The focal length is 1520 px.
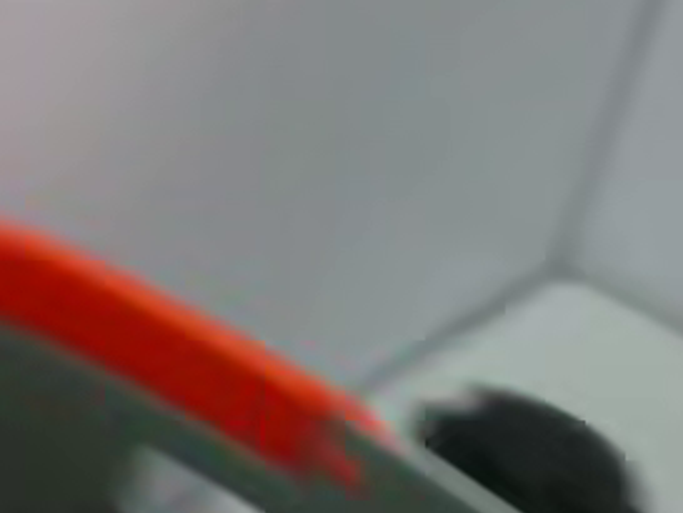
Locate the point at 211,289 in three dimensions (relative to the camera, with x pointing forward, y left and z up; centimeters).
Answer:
(61.2, 5.2, -1.3)

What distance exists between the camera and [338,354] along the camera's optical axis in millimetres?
742

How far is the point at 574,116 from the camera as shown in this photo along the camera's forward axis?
0.861 meters

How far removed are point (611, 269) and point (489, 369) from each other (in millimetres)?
146

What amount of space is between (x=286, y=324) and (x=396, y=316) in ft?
0.372

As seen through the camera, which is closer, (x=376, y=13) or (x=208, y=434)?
(x=208, y=434)

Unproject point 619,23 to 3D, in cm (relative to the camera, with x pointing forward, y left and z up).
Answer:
(84.5, -15.2, 12.7)

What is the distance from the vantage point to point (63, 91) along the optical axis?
0.482 metres

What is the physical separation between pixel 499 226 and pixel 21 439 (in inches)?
18.48

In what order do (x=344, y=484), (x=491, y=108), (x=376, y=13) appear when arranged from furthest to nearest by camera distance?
(x=491, y=108) → (x=376, y=13) → (x=344, y=484)

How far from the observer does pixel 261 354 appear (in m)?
0.379

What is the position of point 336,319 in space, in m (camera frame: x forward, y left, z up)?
(0.723, 0.002, -0.030)

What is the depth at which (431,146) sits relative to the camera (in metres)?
0.724

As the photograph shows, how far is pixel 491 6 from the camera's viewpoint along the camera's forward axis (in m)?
0.709

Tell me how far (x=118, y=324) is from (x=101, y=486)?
0.047 metres

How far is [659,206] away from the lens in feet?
2.863

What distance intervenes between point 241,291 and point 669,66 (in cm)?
32.9

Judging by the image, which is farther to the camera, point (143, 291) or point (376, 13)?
point (376, 13)

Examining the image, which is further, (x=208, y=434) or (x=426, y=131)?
(x=426, y=131)

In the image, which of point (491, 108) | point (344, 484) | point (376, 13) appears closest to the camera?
point (344, 484)

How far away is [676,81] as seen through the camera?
0.847m

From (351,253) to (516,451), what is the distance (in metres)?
0.217

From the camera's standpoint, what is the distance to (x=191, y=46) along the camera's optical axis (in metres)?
0.528
